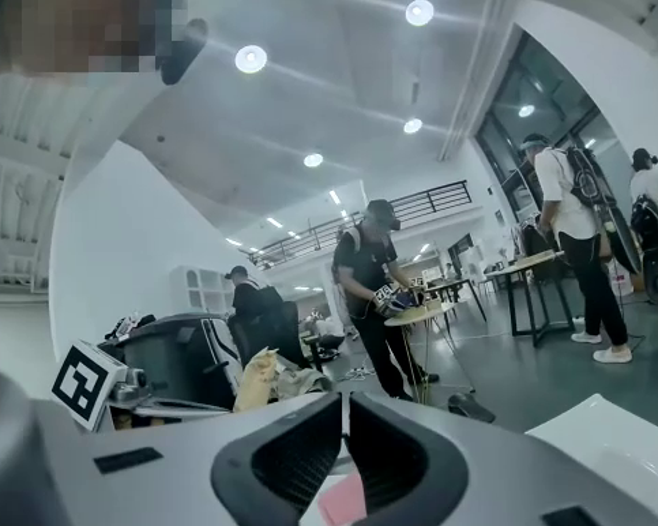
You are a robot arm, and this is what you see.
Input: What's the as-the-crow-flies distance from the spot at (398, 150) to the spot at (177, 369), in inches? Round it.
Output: around 285 inches
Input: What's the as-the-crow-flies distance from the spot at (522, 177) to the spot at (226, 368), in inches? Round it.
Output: around 245 inches
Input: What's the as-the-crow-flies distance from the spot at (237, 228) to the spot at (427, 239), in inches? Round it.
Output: around 257 inches
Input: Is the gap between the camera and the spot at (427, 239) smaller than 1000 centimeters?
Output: yes
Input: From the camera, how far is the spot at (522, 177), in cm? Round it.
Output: around 350 centimeters
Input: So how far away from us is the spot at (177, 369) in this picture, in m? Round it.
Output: around 0.92 meters
